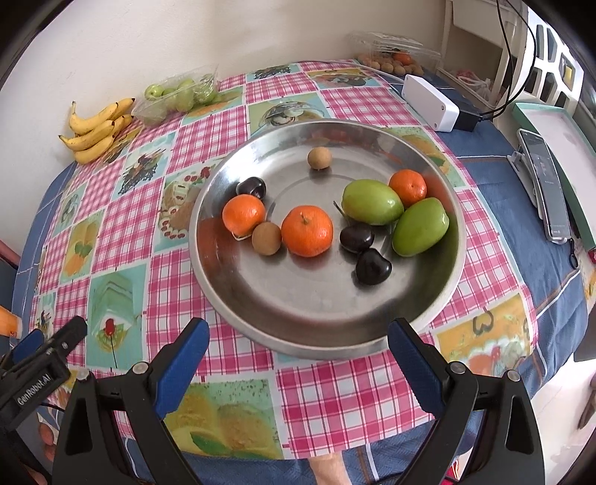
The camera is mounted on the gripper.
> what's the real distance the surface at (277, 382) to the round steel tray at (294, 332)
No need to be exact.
Approximately 4 cm.
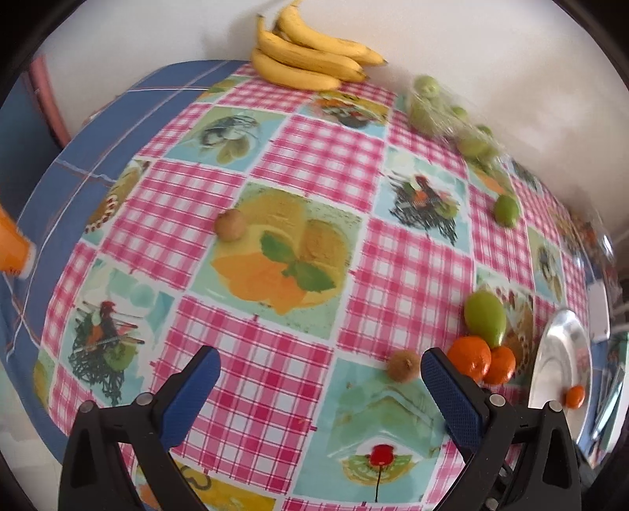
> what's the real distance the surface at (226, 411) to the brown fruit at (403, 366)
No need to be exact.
Approximately 13 cm.
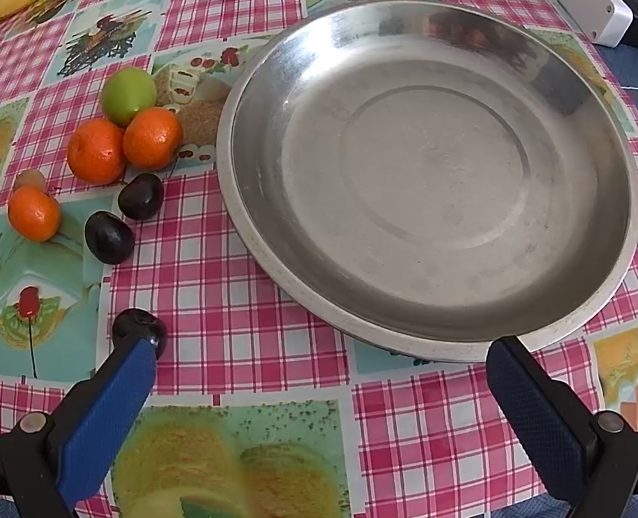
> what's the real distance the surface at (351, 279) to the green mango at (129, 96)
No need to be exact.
Approximately 17 cm.
